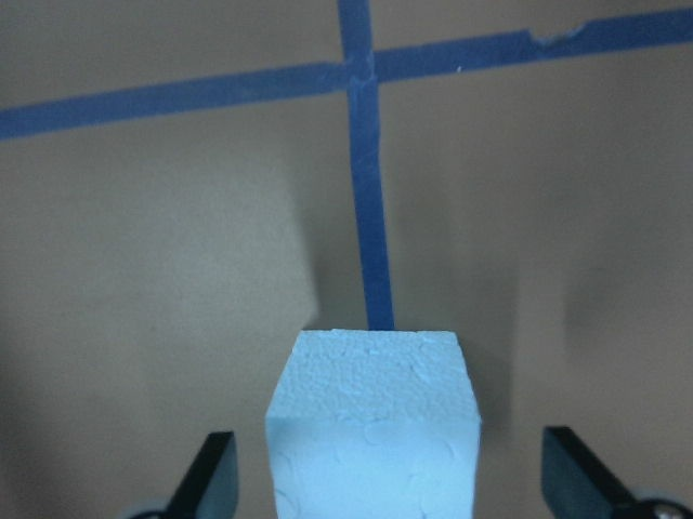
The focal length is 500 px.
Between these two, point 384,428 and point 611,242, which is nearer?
point 384,428

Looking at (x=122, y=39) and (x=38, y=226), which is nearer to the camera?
(x=122, y=39)

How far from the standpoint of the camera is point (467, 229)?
0.177m

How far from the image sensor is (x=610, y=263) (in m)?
0.177

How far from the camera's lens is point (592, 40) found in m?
0.157

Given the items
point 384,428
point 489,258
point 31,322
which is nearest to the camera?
point 384,428

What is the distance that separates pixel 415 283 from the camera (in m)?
0.185

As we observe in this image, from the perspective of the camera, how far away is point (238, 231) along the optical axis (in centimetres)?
18.3

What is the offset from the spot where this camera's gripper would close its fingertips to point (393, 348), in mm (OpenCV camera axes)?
(4, -26, 17)

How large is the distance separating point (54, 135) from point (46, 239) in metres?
0.040

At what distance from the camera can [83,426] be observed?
213mm

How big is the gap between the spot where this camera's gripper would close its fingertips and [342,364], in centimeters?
2.7

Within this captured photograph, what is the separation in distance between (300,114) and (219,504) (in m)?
0.120

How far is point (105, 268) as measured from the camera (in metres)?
0.191

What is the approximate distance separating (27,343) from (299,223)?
124 mm

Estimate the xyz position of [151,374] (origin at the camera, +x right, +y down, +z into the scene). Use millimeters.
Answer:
(-80, 47, 204)

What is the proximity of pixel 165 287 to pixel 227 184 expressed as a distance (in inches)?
1.89

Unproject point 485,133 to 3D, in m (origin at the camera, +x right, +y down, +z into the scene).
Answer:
(0.045, -0.042, 0.167)

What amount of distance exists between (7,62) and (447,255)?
6.57 inches

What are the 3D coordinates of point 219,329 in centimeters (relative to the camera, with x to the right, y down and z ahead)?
(-5.0, 2.7, 19.5)

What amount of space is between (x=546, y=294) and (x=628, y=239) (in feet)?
0.109

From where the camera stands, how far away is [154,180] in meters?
0.180

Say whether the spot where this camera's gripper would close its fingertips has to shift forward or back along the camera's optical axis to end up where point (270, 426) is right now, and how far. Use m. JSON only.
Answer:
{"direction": "back", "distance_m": 0.020}

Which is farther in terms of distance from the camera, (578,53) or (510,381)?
(510,381)

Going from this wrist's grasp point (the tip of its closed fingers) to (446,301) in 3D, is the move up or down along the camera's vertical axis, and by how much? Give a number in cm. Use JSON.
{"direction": "up", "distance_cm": 4.2}

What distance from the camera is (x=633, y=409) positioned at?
19.3 cm

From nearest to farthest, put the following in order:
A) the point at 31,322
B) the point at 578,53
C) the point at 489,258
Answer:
the point at 578,53
the point at 489,258
the point at 31,322
